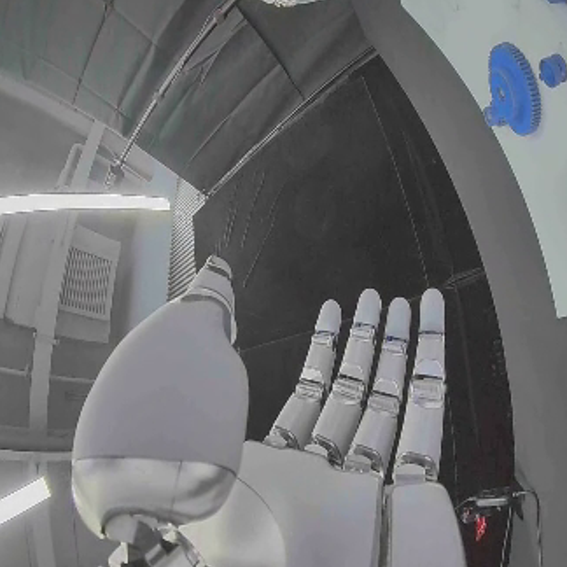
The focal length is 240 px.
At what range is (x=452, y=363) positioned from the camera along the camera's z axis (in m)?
0.631

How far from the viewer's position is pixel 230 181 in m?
1.189

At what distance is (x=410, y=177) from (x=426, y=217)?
125mm

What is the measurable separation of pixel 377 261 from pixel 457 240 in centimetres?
28.3

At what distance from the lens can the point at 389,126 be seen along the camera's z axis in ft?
2.572

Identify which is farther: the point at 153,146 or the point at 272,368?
the point at 153,146

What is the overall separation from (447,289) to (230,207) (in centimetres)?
98.8

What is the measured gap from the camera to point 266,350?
0.914m

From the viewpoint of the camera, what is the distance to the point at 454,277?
0.654m

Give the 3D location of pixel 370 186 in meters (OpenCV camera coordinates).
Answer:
(0.315, -0.283, 0.808)

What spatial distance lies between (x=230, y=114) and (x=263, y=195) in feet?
1.376

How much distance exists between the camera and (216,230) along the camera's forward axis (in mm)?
1187

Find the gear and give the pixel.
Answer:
[510, 84]

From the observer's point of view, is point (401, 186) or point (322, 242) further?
point (322, 242)

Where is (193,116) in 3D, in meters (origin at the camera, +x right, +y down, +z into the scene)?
(-0.443, -0.702, 1.054)

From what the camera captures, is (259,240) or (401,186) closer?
(401,186)

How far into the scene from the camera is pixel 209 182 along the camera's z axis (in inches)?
52.21

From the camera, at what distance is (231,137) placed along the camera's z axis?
1176 millimetres
